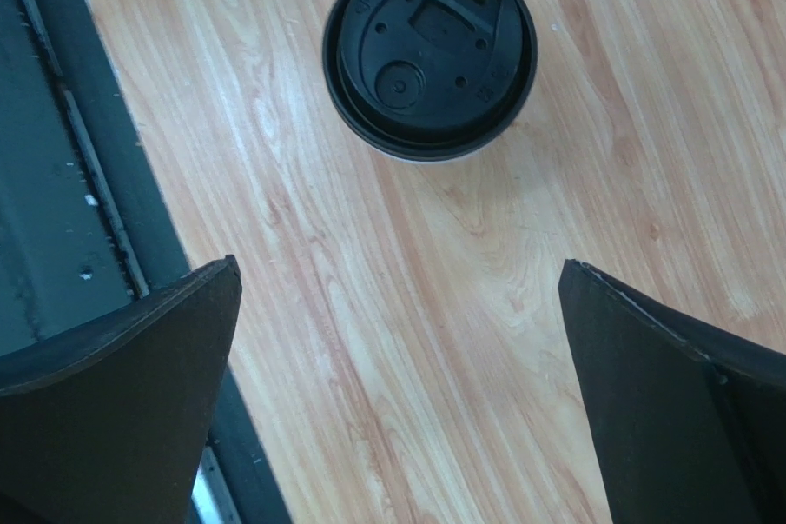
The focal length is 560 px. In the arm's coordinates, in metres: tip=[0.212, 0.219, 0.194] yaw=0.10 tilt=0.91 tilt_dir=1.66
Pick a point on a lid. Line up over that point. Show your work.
Lid: at (428, 40)
Going straight down, the gripper lands at: (398, 246)
Error right in the picture ~ 0.012 m
Error up in the picture ~ 0.085 m
Picture right, in the arm's axes = (cos(yaw), sin(yaw)) = (cos(0.10), sin(0.10)) = (0.995, 0.100)
Picture up, in the arm's axes = (-sin(yaw), cos(yaw)) = (-0.100, 0.995)
Move = error right * picture right + error up * picture up = 0.012 * (0.995, 0.100) + 0.085 * (-0.100, 0.995) = (0.003, 0.086) m
Goal = tip + move = (0.212, 0.219) + (0.003, 0.086) = (0.215, 0.305) m
Length of the move = sqrt(0.003**2 + 0.086**2) = 0.086 m
Already lined up (within 0.02 m)? 0.086 >= 0.02, so no
